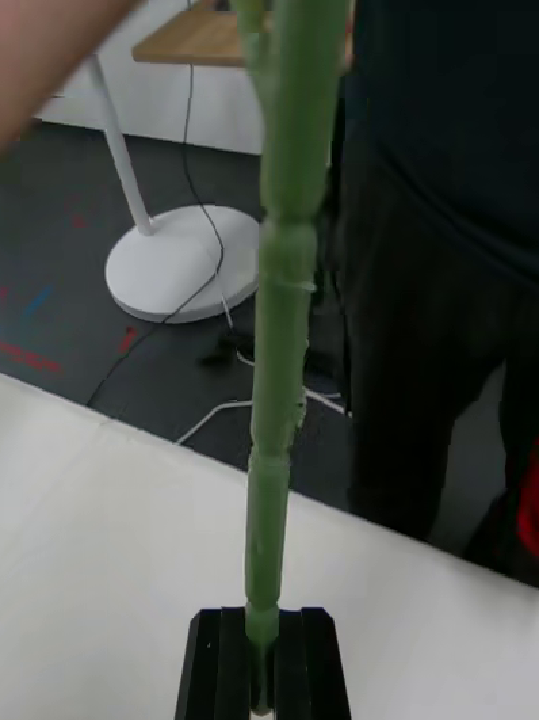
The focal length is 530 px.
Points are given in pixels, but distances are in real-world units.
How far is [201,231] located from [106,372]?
59.9 centimetres

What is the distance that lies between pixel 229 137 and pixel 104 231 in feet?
2.079

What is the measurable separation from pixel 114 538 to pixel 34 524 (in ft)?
0.240

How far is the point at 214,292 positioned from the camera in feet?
5.312

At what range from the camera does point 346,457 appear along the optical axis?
1288 millimetres

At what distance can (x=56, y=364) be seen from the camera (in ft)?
5.148

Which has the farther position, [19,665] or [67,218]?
[67,218]

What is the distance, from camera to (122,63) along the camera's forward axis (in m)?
2.071

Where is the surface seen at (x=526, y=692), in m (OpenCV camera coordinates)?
(0.160, 0.208, 0.334)

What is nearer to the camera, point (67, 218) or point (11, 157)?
point (67, 218)

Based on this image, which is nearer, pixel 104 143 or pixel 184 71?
pixel 184 71

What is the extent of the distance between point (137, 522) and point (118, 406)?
1.069 m

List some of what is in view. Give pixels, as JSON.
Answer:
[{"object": "person", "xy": [477, 129]}, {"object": "green rose stem", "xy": [279, 278]}]

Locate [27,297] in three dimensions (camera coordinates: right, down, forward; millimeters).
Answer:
(-815, -210, 1764)

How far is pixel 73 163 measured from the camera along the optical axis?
229.2 cm

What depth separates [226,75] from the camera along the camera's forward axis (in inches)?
75.51

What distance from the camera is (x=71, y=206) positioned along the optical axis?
2.080 m

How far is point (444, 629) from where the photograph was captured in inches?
14.19
